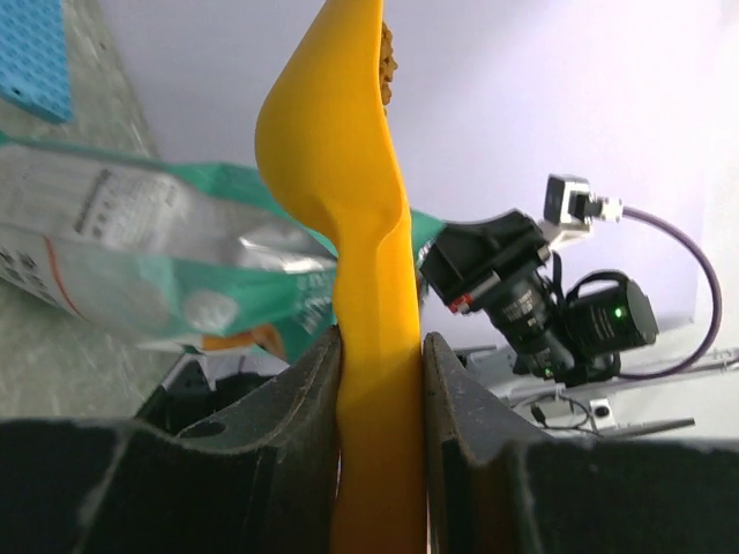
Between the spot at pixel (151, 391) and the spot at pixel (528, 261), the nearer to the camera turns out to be the spot at pixel (528, 261).
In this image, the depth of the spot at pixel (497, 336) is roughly 90.0 centimeters.
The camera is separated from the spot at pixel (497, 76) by 74.0 centimeters.
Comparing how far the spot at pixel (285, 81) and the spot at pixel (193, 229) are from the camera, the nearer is the spot at pixel (285, 81).
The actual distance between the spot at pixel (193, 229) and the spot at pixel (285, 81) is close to 23.4 centimeters.
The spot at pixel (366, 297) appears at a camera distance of 13.2 centimeters.
